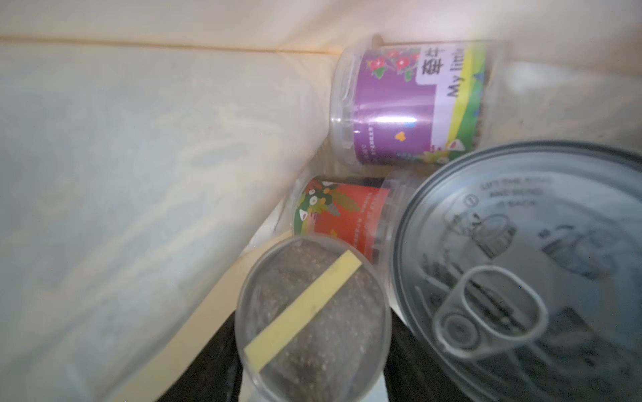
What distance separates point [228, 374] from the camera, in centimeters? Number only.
7.7
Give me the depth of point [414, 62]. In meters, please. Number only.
0.104
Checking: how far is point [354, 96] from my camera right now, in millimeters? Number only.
111
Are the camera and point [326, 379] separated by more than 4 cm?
Yes
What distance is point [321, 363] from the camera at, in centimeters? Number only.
8.7
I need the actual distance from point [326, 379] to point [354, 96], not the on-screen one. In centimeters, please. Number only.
11.4
